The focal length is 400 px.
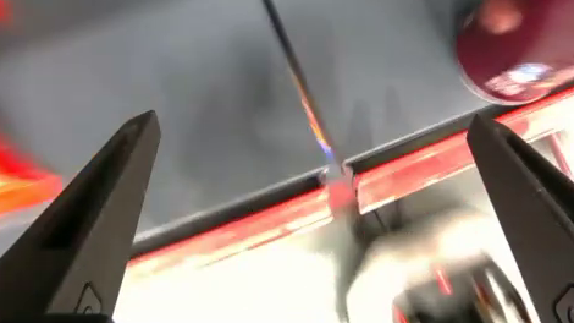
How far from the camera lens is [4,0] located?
0.857ft

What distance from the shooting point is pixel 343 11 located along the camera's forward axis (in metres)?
0.26

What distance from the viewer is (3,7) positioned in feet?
0.85

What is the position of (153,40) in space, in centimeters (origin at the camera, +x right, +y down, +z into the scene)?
(-8.6, -7.8, 25.7)

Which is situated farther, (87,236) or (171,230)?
(171,230)

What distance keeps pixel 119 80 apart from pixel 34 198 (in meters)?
0.09

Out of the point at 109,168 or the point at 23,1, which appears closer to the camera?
the point at 109,168

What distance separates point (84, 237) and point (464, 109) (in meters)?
0.23

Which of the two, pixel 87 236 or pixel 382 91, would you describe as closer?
pixel 87 236

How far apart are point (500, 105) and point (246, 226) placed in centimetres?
17.3

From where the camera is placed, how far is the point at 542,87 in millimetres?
213

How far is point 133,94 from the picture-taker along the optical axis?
25.1 cm

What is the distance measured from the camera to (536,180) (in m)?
0.10

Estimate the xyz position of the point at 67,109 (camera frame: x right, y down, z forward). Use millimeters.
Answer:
(-137, -33, 249)

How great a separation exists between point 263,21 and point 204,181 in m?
0.11

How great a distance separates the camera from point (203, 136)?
0.25 m

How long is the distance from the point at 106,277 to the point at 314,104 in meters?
0.18

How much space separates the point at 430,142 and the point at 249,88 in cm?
11.7

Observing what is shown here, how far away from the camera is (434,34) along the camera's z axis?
25.5 cm

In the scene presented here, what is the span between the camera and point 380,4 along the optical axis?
0.26m

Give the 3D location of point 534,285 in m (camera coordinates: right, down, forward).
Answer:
(0.060, 0.030, 0.098)
